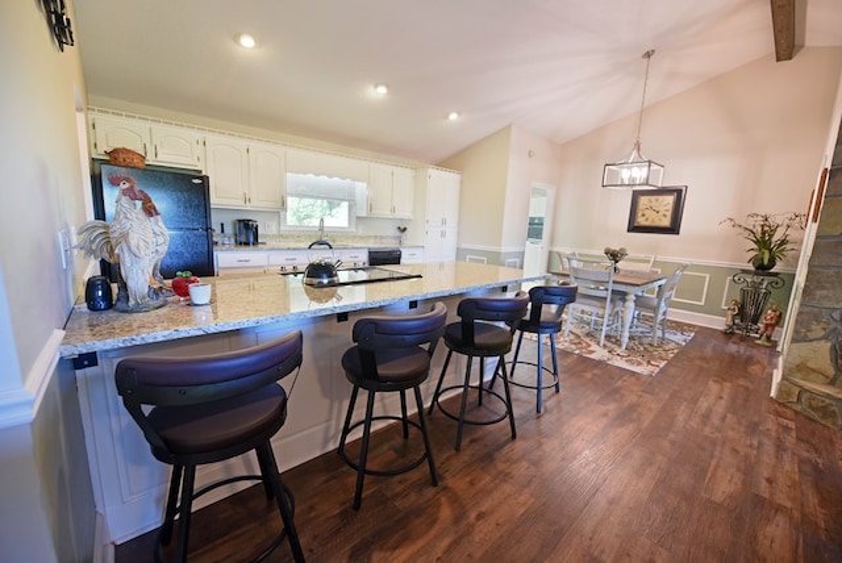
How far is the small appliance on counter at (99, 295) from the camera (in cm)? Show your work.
Edge pixels: (99, 275), (99, 311)
True size: about 13.1 cm
Apparent size = 311 - 275 = 36 px
Focal length: about 340 px
Distance = focal length * true size / apparent size = 340 * 13.1 / 36 = 123.7 cm
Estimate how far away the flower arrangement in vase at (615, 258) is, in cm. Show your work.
Edge pixels: (616, 247), (616, 272)
True size: about 26.0 cm
Apparent size = 272 - 247 = 25 px
Distance = focal length * true size / apparent size = 340 * 26.0 / 25 = 353.6 cm
